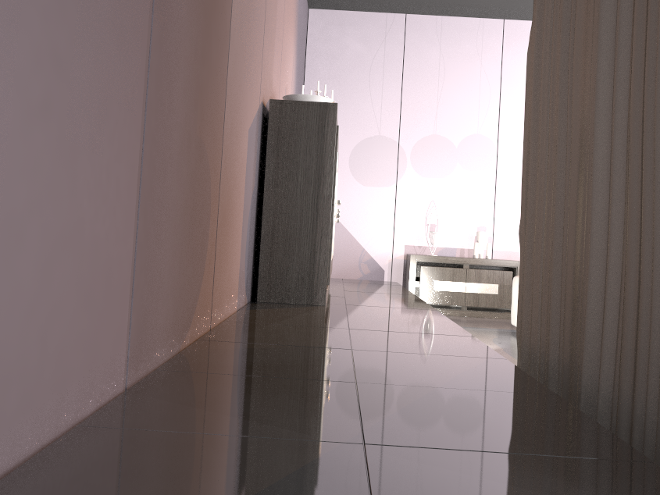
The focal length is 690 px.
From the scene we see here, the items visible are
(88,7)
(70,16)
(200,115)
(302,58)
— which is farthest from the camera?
(302,58)

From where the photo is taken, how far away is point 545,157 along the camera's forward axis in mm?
2447

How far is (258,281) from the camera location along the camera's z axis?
3648 mm

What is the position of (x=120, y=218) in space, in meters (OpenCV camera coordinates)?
(-0.42, -0.06, 1.40)

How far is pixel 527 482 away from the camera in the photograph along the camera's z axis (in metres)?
1.06

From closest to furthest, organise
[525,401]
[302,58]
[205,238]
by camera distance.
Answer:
[525,401]
[205,238]
[302,58]

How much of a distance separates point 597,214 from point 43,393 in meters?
1.48

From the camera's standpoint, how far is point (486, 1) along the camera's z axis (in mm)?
6481

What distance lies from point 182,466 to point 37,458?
21 cm

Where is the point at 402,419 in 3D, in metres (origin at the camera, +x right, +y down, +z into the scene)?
(0.14, 0.34, 1.39)

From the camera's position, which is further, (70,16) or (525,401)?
(525,401)

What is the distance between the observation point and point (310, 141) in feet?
11.9

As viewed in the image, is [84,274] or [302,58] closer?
[84,274]

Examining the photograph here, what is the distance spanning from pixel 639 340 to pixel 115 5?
136 centimetres

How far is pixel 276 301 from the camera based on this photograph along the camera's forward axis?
12.0 ft

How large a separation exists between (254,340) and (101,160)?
1155 mm

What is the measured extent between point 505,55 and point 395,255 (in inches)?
91.8

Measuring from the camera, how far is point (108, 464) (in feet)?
3.37

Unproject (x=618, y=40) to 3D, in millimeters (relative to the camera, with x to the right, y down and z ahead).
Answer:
(767, -549, 1815)

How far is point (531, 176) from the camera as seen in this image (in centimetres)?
257

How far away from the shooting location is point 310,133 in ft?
11.9

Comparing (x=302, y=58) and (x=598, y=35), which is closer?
(x=598, y=35)

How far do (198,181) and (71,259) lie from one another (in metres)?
1.00
